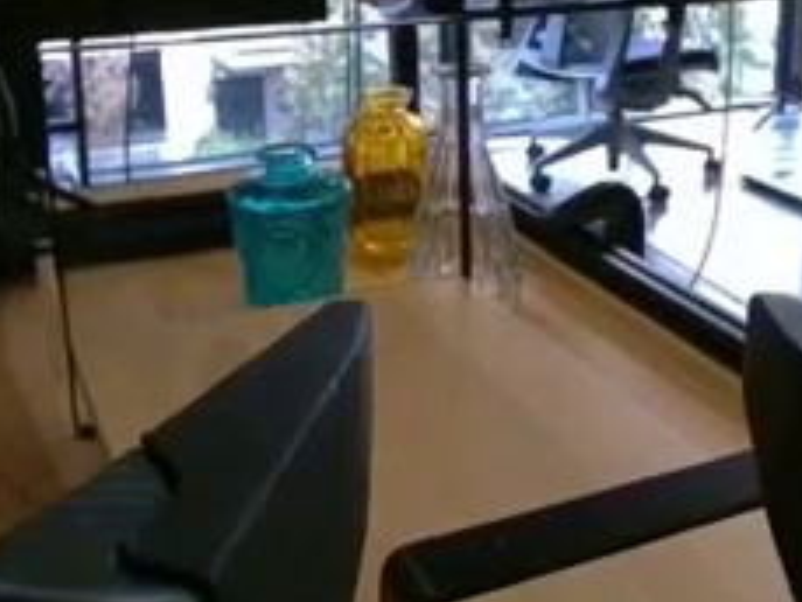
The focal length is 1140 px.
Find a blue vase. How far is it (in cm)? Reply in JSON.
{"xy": [288, 204], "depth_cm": 63.5}
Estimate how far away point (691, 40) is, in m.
3.664
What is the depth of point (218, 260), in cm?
74.7
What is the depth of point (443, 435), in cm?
48.9
